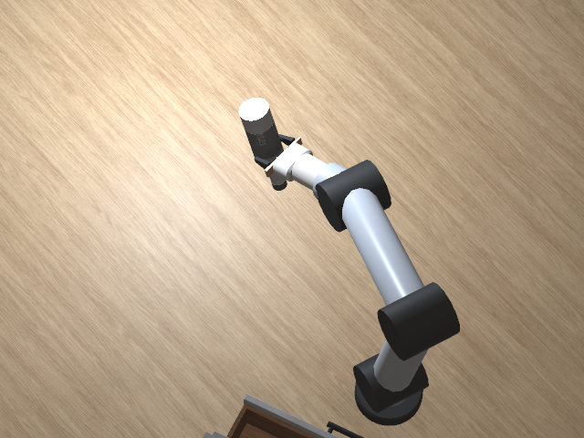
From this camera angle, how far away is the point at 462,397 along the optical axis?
14.839ft

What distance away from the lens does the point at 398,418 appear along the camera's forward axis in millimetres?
4466

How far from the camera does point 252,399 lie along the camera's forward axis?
13.406 ft

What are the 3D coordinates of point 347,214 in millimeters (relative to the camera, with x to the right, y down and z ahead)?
(104, -8, 4313)

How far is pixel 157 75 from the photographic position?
4.834m

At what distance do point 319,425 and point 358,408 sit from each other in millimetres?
84

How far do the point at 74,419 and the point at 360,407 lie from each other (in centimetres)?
56.3

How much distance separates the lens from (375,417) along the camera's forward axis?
4.468 meters

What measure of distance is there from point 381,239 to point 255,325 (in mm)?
480

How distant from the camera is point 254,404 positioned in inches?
160.84

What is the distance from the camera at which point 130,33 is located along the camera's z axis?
192.04 inches

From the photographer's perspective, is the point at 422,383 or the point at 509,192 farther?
the point at 509,192

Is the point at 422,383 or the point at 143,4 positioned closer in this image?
the point at 422,383

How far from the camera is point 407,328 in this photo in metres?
4.010

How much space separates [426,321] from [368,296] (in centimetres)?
60.4

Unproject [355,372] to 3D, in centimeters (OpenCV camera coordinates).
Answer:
(12.3, 29.9, 444.5)

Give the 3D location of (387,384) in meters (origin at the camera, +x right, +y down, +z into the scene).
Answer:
(0.182, 0.315, 4.354)

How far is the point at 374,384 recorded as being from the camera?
14.364 ft

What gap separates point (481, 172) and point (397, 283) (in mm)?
704

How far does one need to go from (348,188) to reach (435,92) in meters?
0.560

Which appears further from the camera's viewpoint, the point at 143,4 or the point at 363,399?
the point at 143,4
